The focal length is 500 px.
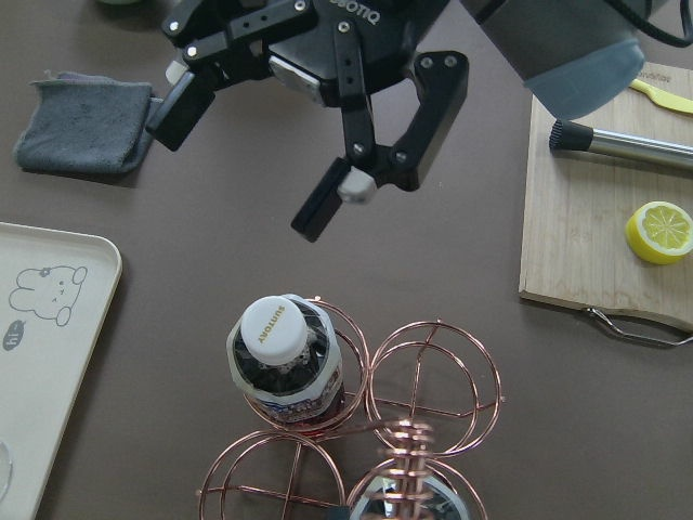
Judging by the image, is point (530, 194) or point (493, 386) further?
point (530, 194)

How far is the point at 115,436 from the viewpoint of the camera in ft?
1.383

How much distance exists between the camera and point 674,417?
438 mm

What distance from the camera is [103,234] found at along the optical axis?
498 millimetres

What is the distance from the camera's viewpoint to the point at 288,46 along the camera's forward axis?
239 millimetres

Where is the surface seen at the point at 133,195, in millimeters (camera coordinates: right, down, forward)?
(-219, -69, 518)

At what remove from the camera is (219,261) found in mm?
490

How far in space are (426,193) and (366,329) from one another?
0.531ft

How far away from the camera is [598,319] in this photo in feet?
1.542

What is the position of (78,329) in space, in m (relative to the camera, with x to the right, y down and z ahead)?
(-0.244, 0.061, 0.457)

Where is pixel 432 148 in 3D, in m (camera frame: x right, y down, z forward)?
(0.037, -0.049, 0.218)

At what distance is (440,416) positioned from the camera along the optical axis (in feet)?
1.425

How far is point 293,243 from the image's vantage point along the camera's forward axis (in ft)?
1.640

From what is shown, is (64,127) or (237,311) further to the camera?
(64,127)

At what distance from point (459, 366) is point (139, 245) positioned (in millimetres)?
327

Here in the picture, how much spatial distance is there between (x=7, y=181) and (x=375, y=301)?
1.313 feet

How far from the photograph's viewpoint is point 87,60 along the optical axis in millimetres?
591

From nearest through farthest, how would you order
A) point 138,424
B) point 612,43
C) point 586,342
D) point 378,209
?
point 612,43
point 138,424
point 586,342
point 378,209

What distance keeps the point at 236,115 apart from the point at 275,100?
4.8 centimetres

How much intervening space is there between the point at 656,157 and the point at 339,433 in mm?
430

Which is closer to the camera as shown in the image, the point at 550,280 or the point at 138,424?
the point at 138,424

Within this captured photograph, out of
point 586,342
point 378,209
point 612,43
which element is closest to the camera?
point 612,43

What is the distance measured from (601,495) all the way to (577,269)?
19.9cm
